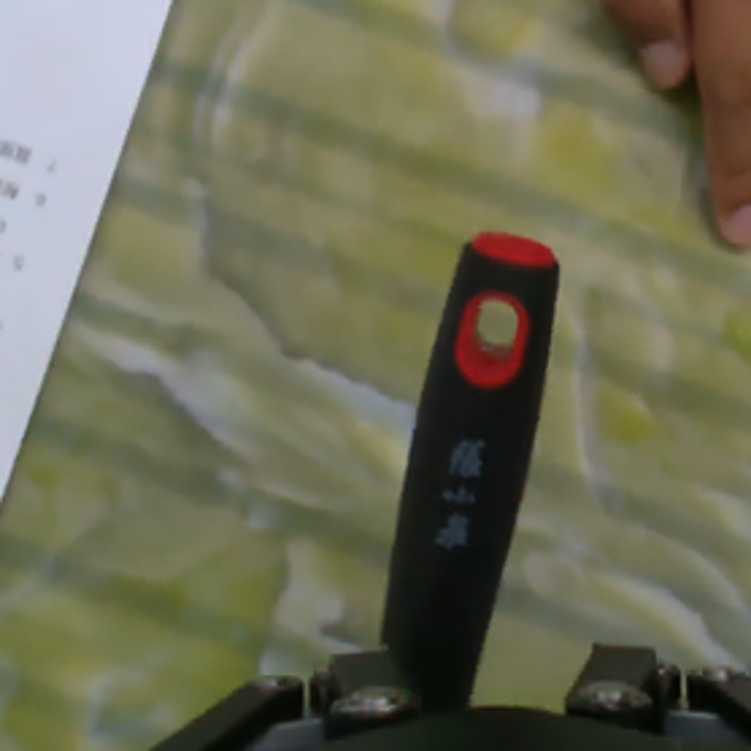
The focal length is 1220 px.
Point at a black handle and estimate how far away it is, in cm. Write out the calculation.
Pixel: (468, 463)
Edges: (410, 462), (524, 484)
Span in the image = sqrt((524 - 410)**2 + (484 - 462)**2) = 116 px
Physical span ~ 2.4 cm
Distance from the camera = focal length * physical span / span in the image = 1220 * 2.4 / 116 = 25.2 cm
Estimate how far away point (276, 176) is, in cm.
39.3
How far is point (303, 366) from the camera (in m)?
0.39
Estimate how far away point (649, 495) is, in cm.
38.7
